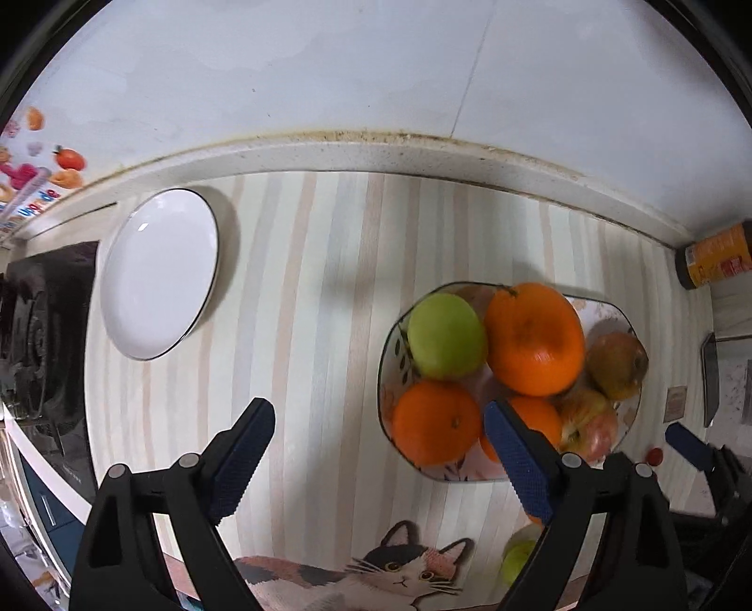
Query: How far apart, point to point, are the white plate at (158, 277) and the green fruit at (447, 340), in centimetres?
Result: 27.9 centimetres
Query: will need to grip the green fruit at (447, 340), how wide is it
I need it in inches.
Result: 1.9 inches
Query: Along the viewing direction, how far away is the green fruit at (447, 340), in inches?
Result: 6.6 inches
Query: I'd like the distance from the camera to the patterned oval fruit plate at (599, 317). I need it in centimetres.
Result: 21.5 centimetres
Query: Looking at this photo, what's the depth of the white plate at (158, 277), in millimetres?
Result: 230 millimetres
